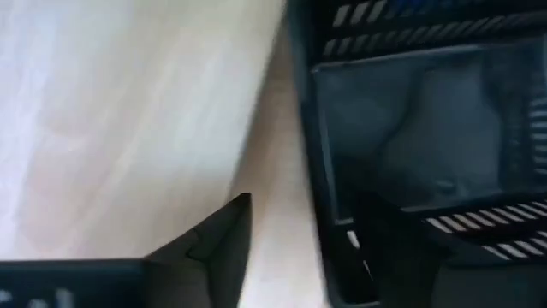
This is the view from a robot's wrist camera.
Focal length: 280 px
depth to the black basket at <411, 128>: 13.0 cm
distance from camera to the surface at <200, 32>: 10.0 cm
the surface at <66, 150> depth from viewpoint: 10.2 cm
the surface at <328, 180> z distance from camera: 13.2 cm
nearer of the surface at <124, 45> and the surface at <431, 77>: The surface at <124, 45>
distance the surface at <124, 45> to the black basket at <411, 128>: 12.6 cm
